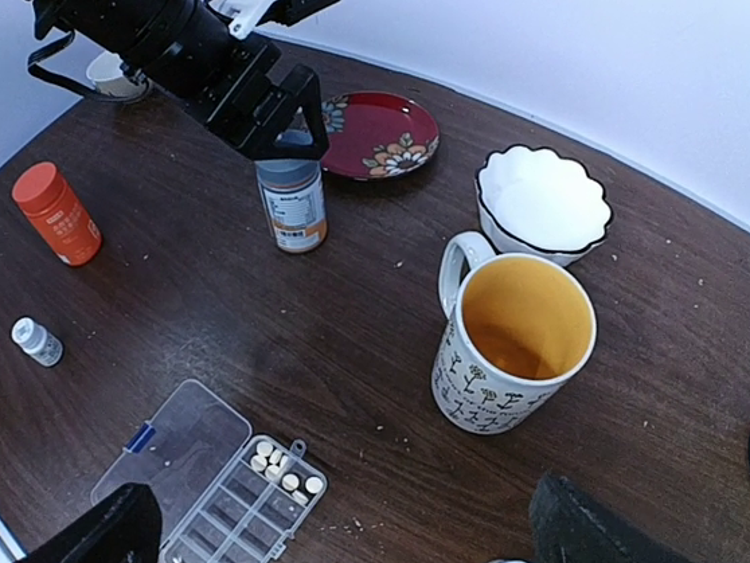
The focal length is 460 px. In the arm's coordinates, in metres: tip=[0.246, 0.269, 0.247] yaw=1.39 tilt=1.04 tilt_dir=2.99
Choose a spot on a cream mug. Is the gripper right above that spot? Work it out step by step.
Cream mug: pixel (522, 328)
Where the gripper would land: (363, 543)
Gap right in the image ≈ 0.119 m
Gap up in the image ≈ 0.137 m
Image right, in the arm's axes = (cos(yaw), sin(yaw)) = (cos(1.39), sin(1.39)) = (0.180, 0.984)
Image up, in the arm's axes = (-sin(yaw), cos(yaw)) = (-0.984, 0.180)
Move = gap right * image right + gap up * image up = 0.119 * (0.180, 0.984) + 0.137 * (-0.984, 0.180) = (-0.113, 0.142) m
Goal = tip + move = (0.246, 0.269) + (-0.113, 0.142) = (0.133, 0.411) m
Length of the move = sqrt((-0.113)^2 + 0.142^2) = 0.181 m
Lined up (within 0.02 m)? 0.181 >= 0.02, so no
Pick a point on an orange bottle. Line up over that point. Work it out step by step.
Orange bottle: pixel (43, 194)
Where the gripper would land: (363, 543)
Gap right in the image ≈ -0.276 m
Gap up in the image ≈ 0.253 m
Image right, in the arm's axes = (cos(yaw), sin(yaw)) = (cos(1.39), sin(1.39)) = (0.180, 0.984)
Image up, in the arm's axes = (-sin(yaw), cos(yaw)) = (-0.984, 0.180)
Move = gap right * image right + gap up * image up = -0.276 * (0.180, 0.984) + 0.253 * (-0.984, 0.180) = (-0.299, -0.226) m
Goal = tip + move = (0.246, 0.269) + (-0.299, -0.226) = (-0.053, 0.043) m
Length of the move = sqrt((-0.299)^2 + (-0.226)^2) = 0.375 m
Lined up before moving (within 0.02 m)? 0.375 >= 0.02, so no
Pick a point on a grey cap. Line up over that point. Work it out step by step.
Grey cap: pixel (295, 169)
Where the gripper would land: (363, 543)
Gap right in the image ≈ -0.042 m
Gap up in the image ≈ 0.252 m
Image right, in the arm's axes = (cos(yaw), sin(yaw)) = (cos(1.39), sin(1.39)) = (0.180, 0.984)
Image up, in the arm's axes = (-sin(yaw), cos(yaw)) = (-0.984, 0.180)
Move = gap right * image right + gap up * image up = -0.042 * (0.180, 0.984) + 0.252 * (-0.984, 0.180) = (-0.256, 0.004) m
Goal = tip + move = (0.246, 0.269) + (-0.256, 0.004) = (-0.010, 0.273) m
Length of the move = sqrt((-0.256)^2 + 0.004^2) = 0.256 m
Lined up before moving (within 0.02 m)? 0.256 >= 0.02, so no
